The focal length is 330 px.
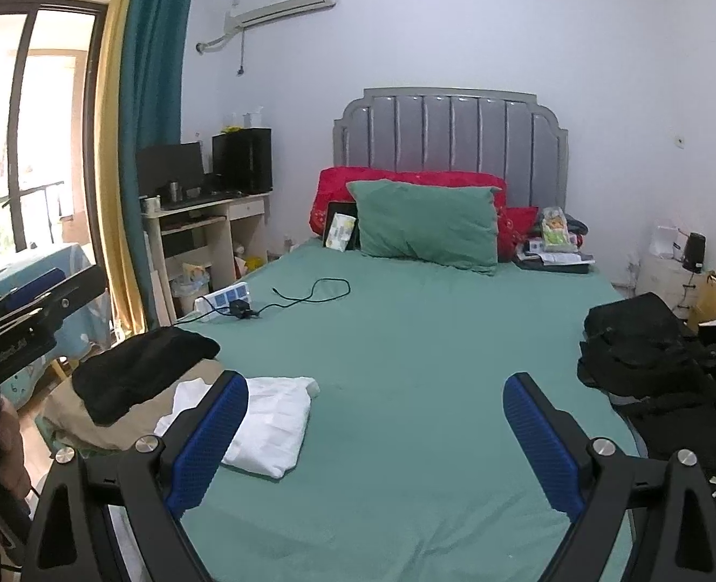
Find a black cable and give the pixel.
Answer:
(293,299)

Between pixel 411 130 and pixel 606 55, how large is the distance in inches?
56.20

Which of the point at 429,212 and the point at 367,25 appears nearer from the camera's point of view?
the point at 429,212

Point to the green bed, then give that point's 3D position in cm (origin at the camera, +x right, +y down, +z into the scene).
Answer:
[417,359], at (12.9, 15.2, 71.9)

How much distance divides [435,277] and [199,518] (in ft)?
3.496

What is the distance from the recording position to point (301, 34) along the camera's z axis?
67.94 inches

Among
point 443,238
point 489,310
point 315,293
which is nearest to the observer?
point 489,310

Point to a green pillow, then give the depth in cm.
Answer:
[428, 223], 131.1 cm

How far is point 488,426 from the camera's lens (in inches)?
20.13

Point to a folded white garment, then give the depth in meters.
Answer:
(271,427), 0.473 meters

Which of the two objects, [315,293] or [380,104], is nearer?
[315,293]

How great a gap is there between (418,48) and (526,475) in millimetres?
2096

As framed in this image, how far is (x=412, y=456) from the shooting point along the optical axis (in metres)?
0.467

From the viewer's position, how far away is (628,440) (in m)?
0.398

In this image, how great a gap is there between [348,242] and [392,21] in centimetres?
144.4

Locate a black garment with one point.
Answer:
(142,378)

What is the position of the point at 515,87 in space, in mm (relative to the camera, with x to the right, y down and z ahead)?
(898, -1183, 1523)

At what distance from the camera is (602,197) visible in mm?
1586

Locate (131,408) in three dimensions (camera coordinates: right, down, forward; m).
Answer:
(-0.392, 0.202, 0.453)

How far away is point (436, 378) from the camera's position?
65.3cm

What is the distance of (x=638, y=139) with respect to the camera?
1.364 meters

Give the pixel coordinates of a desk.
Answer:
(206, 229)

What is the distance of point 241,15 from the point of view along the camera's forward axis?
164.4cm
